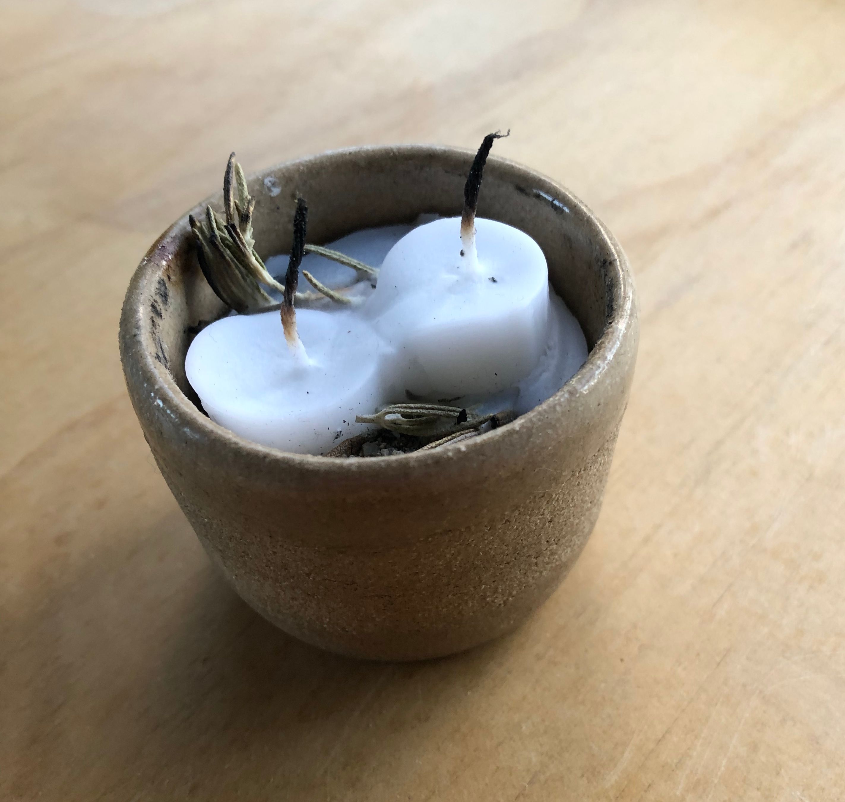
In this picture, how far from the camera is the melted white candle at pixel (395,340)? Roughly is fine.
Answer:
around 9 inches
